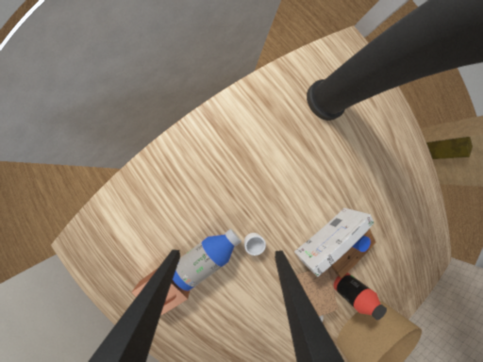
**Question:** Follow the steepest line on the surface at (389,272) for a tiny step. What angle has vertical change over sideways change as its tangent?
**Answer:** 0°

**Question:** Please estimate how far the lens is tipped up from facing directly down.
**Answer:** 6°

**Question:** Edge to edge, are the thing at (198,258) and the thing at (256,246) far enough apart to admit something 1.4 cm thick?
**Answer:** no

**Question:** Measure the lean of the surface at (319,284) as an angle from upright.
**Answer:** 54°

